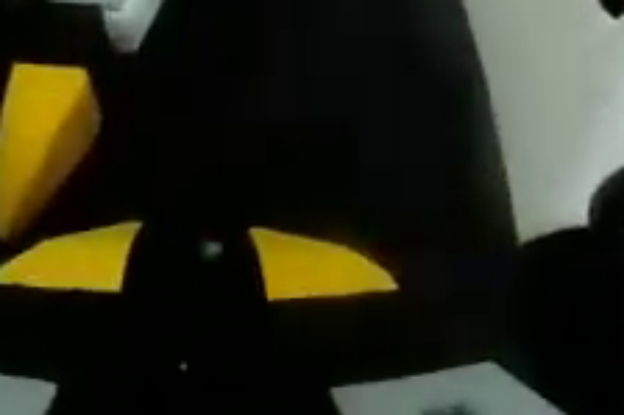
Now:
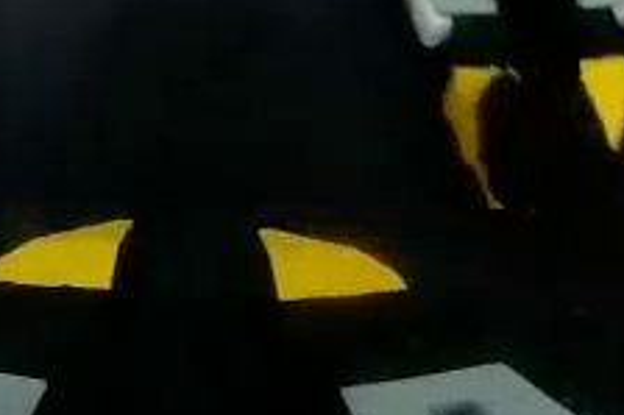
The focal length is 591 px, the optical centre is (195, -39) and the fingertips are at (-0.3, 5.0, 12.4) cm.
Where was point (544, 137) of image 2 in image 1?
out of view
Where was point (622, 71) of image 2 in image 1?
[73, 85]
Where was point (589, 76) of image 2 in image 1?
[19, 83]
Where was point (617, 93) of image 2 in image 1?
[52, 110]
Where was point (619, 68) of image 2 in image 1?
[70, 81]
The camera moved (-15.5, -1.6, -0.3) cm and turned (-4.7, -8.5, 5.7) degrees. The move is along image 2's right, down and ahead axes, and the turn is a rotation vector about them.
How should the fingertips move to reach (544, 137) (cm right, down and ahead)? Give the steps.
Same point in image 1: out of view, so can't triangulate
Estimated depth ≈ 15.2 cm
Right of the camera ≈ 10.7 cm
Down from the camera ≈ 5.4 cm
Offset = (right, down, depth) - fingertips = (10.7, 5.4, 15.2) - (-0.3, 5.0, 12.4) = (11.0, 0.4, 2.8) cm
Between the fingers? no
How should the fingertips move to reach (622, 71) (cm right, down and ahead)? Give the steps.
Same point in image 1: (73, 85)
Lens distortion: too large to triangulate
Estimated depth ≈ 16.1 cm
Right of the camera ≈ 14.6 cm
Down from the camera ≈ 3.8 cm
Offset = (right, down, depth) - fingertips = (14.6, 3.8, 16.1) - (-0.3, 5.0, 12.4) = (14.9, -1.2, 3.7) cm
Between the fingers? no
